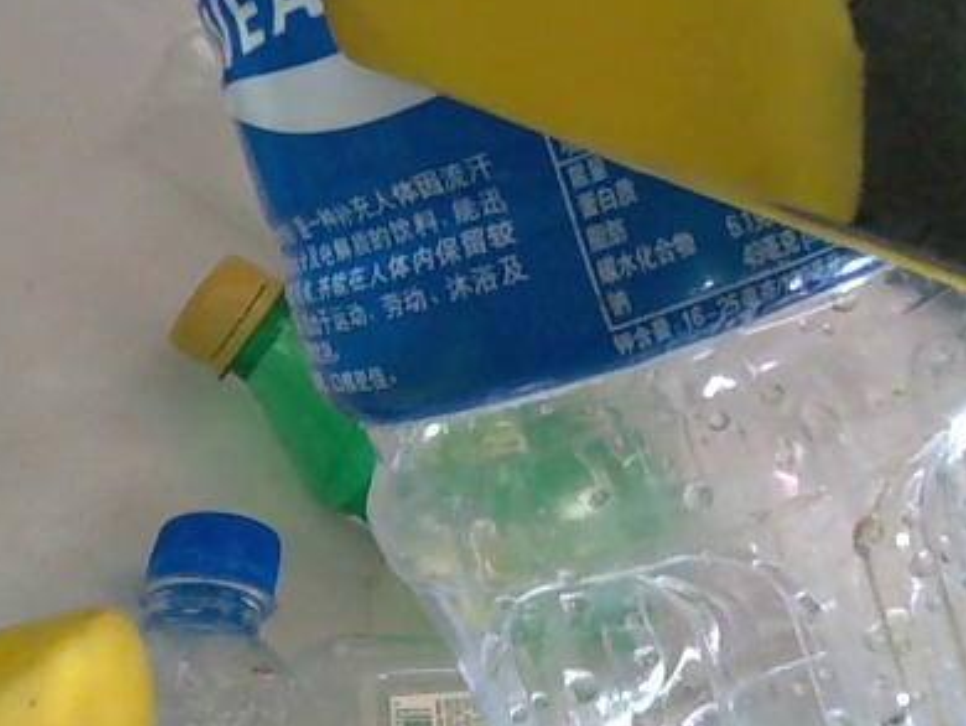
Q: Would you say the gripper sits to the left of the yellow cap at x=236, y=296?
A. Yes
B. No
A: B.
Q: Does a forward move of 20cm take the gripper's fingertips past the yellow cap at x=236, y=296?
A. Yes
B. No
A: A.
